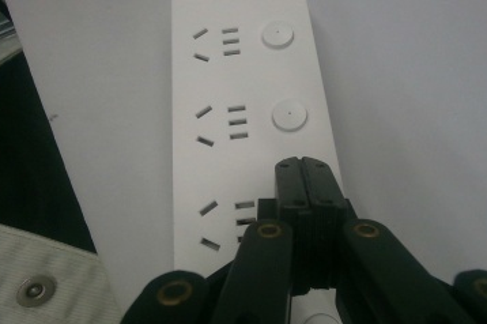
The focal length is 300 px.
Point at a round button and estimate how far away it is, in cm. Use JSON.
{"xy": [289, 115], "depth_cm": 12.5}
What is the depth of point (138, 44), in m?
0.18
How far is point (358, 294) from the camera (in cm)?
6.2
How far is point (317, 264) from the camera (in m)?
0.07
